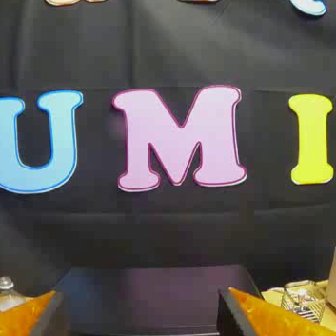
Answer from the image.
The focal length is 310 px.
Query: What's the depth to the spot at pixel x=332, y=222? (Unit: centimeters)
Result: 88.3 centimeters
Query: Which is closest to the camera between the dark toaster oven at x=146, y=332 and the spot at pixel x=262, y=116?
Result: the dark toaster oven at x=146, y=332
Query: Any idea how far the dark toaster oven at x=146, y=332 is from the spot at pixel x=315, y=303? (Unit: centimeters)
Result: 38.4 centimeters
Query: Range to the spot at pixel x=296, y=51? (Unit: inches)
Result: 34.8 inches
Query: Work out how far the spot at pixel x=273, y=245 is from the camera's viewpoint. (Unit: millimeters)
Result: 848 millimeters
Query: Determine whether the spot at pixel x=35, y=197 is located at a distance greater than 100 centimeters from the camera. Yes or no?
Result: no
